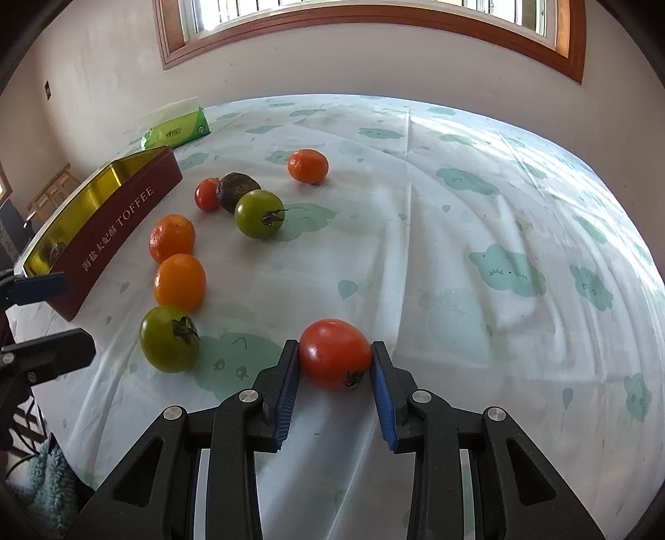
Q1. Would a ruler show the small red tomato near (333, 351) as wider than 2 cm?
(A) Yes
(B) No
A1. A

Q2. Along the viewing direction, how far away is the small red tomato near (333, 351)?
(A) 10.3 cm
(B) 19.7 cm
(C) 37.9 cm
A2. A

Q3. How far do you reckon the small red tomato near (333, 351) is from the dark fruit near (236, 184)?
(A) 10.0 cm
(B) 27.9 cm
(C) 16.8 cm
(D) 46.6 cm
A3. C

